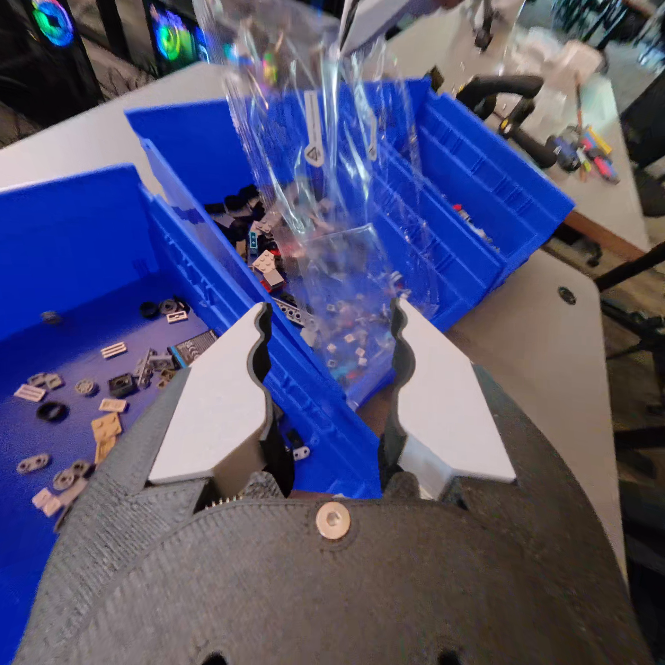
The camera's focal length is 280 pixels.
**Question:** How far apart are pixel 187,120 and pixel 664,440 in real space, point to point in mm? Leave out the unit.
**Answer:** 1776

**Question:** What's the distance to pixel 664,516 from the camera position in mm? Leave out the unit.
**Answer:** 328

**Question:** Pixel 422,114 and pixel 664,440: which is further from the camera?
**Answer:** pixel 664,440

**Question:** Give the depth of pixel 271,516 relative to the camera. Give it in mm. Leave out the unit.
**Answer:** 51

